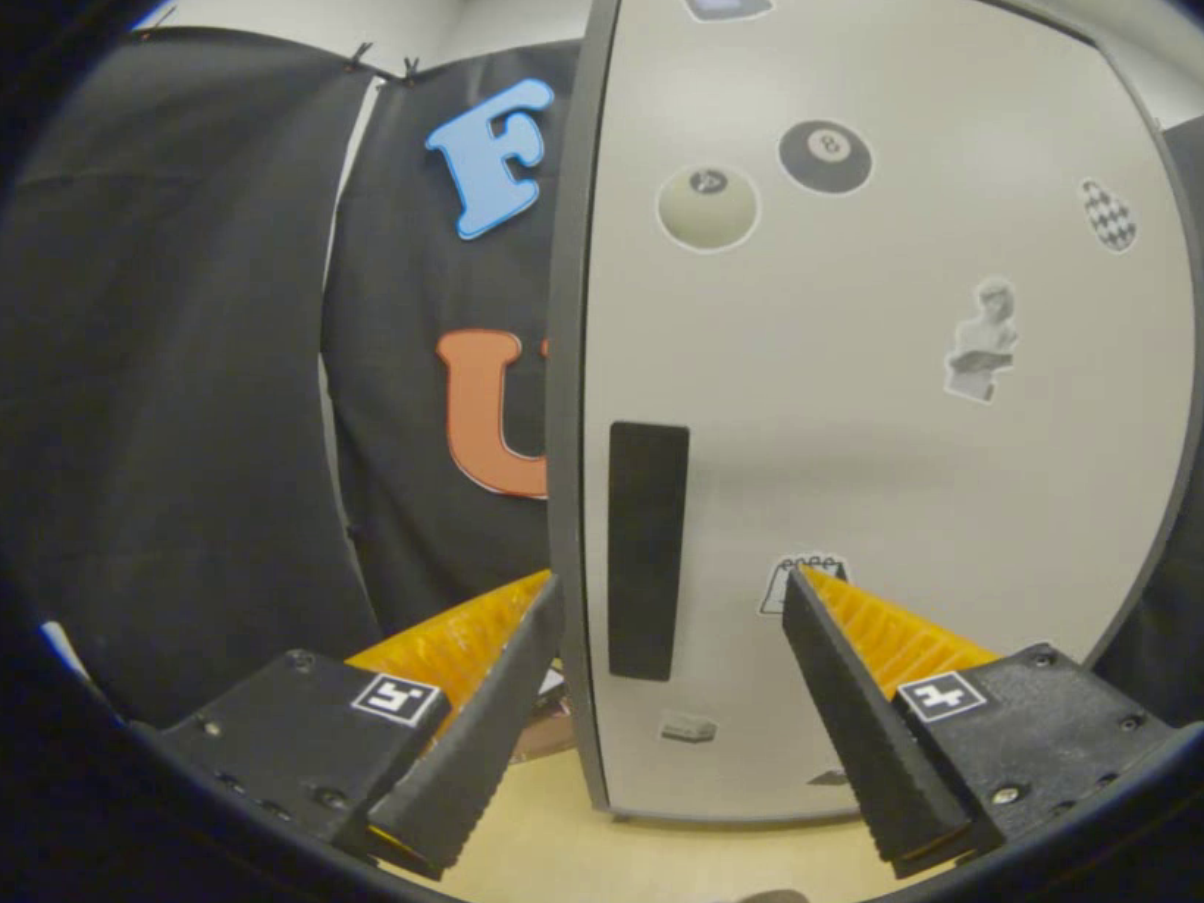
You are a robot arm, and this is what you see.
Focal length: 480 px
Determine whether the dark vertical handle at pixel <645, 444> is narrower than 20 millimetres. no
